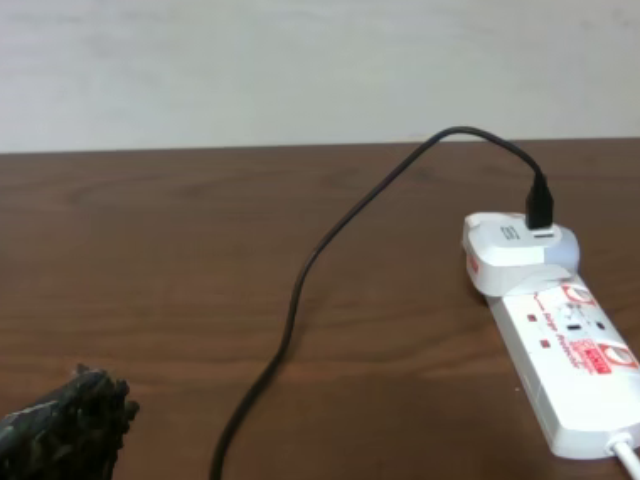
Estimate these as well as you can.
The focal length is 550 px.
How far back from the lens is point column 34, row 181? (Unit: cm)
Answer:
57.0 centimetres
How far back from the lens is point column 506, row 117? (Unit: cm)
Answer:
60.7 centimetres
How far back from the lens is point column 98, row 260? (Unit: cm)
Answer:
44.7 centimetres
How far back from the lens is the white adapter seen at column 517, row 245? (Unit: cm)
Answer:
33.5 centimetres
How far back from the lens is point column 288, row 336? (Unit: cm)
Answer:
35.5 centimetres
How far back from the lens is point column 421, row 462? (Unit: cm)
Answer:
27.5 centimetres
